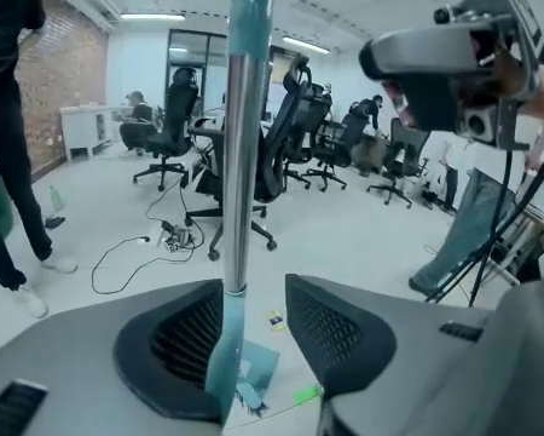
Prompt: Depth estimate for the spot at pixel (314, 270), please.
Response: 3.7 ft

Prompt: Compared to the spot at pixel (157, 201), how much farther from the lens is the spot at pixel (359, 121)?
Response: 2.0 ft

Prompt: How far is it from the spot at pixel (314, 270) over to the spot at pixel (305, 124)?
Response: 4.6 ft

Prompt: farther from camera: the spot at pixel (210, 170) than the spot at pixel (293, 205)? Reply YES or NO.
Response: NO

